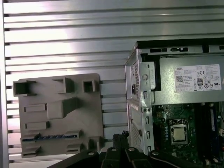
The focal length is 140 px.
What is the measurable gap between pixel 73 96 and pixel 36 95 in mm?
96

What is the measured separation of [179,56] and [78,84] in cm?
25.0

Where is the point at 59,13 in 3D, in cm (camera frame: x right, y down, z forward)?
(-14.5, -20.2, 38.2)

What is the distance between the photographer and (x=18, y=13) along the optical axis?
38.1 cm

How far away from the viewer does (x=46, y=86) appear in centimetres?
36.8

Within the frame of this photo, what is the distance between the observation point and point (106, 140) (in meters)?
0.375

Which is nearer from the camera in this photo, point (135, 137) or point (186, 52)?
point (186, 52)

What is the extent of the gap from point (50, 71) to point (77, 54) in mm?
88

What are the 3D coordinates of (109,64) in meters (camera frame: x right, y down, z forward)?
(-0.007, -0.057, 0.380)

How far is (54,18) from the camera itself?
38.2cm

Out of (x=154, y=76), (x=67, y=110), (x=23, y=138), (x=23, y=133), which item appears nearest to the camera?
(x=154, y=76)

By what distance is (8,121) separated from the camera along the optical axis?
1.213 feet

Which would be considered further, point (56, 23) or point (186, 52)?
point (56, 23)

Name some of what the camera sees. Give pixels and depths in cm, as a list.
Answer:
- grey fixture (91, 116): 36.9 cm

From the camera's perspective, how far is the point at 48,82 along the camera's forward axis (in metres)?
0.368

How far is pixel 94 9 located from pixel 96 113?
0.288 metres

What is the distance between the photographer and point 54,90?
36.8cm

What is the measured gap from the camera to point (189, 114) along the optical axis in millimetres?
366
